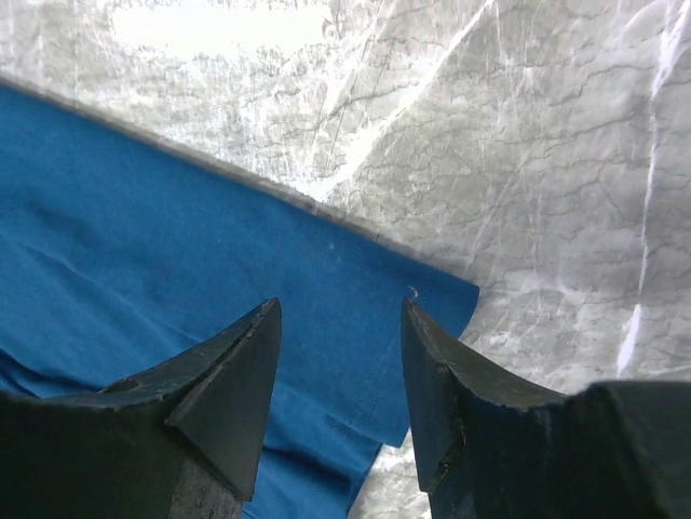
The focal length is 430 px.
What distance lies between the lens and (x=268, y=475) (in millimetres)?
252

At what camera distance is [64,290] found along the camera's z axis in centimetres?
23.9

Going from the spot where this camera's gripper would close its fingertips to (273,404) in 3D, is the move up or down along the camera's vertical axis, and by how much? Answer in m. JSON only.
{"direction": "down", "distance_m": 0.064}

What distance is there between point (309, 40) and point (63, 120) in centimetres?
12.3

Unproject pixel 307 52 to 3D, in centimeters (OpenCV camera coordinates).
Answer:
(-1.8, -7.6, 15.8)

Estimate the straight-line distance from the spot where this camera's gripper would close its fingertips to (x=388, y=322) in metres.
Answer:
0.050

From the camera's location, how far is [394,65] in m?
0.152

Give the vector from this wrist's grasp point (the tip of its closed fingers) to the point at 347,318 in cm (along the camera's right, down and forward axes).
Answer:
(0.2, 1.0, 4.9)

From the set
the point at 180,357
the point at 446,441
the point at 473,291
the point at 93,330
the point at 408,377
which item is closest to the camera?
the point at 446,441

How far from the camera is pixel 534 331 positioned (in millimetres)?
182

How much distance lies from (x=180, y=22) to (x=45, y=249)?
0.457 feet

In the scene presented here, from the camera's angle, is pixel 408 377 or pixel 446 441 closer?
pixel 446 441

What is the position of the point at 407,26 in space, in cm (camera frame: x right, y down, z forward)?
(1.8, -8.0, 14.6)

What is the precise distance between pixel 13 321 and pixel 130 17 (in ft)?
0.674

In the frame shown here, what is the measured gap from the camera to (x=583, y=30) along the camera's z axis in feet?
0.441

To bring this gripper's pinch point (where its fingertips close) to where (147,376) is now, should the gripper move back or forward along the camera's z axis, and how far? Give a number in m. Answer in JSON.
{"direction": "back", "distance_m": 0.067}

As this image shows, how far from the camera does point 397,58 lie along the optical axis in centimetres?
15.1

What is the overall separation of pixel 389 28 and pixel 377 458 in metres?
0.214

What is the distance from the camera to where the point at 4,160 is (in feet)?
0.684

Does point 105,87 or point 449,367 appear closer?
point 449,367

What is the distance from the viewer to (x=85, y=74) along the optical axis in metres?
0.183

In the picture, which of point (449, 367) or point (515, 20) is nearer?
point (449, 367)

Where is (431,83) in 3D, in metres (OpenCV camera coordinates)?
(0.028, -0.062, 0.152)

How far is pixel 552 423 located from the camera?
1.62 inches

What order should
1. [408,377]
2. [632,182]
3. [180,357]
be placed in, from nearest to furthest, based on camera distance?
[180,357]
[408,377]
[632,182]

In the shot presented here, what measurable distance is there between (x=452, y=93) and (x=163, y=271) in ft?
0.522

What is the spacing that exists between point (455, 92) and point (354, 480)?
21.3cm
